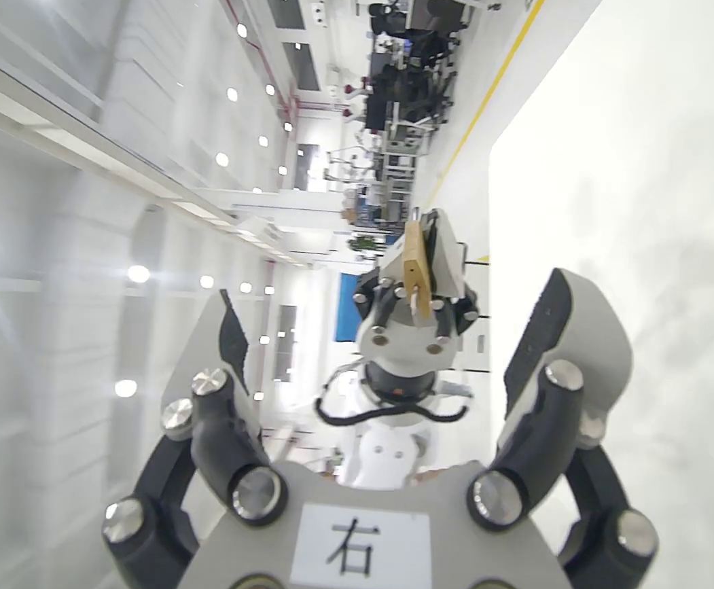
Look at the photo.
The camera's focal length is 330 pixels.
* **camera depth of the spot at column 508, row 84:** 2.24 m
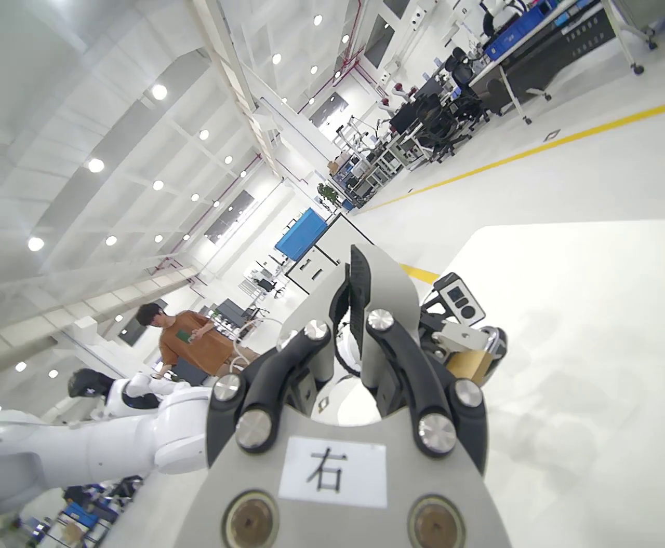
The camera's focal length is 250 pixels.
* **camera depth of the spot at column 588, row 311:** 0.30 m
